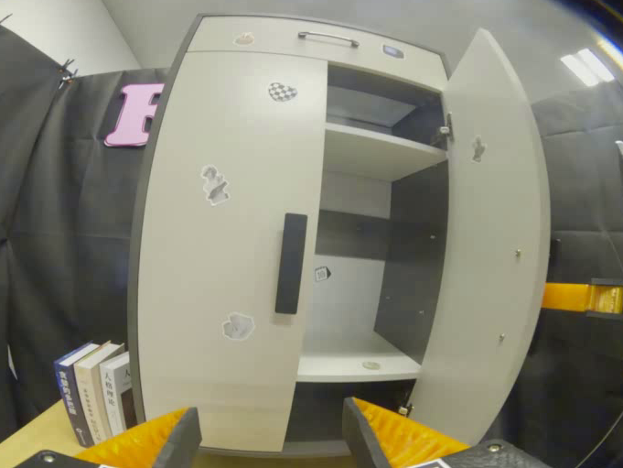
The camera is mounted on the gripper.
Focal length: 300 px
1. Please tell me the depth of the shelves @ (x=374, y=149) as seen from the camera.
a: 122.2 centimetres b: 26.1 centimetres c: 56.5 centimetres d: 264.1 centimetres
c: 56.5 centimetres
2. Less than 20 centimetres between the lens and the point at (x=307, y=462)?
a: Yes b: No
b: No
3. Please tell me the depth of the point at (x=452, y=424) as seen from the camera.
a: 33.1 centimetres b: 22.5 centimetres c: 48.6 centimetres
a: 33.1 centimetres
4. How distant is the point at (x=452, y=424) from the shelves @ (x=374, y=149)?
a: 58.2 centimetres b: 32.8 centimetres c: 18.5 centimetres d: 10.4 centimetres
a: 58.2 centimetres
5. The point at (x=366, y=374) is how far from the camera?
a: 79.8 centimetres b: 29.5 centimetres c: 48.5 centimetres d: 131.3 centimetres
c: 48.5 centimetres
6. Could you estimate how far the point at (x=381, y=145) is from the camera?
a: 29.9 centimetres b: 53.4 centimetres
b: 53.4 centimetres
